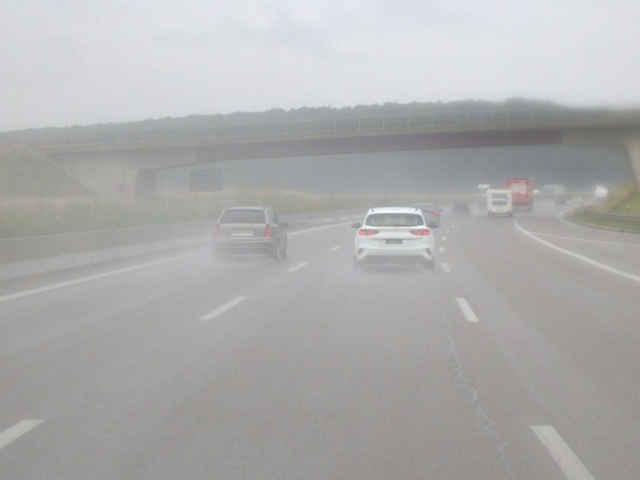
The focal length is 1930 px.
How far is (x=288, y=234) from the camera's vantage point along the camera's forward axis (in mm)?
47768

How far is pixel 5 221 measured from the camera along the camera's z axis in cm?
3774

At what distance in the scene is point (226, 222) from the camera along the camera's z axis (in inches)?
1878

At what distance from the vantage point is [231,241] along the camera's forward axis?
47836 millimetres

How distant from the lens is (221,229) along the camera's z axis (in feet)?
157

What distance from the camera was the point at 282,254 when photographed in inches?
1884

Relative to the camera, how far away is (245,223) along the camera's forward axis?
1881 inches

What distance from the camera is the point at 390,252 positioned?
40.9m

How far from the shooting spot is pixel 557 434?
12828 millimetres
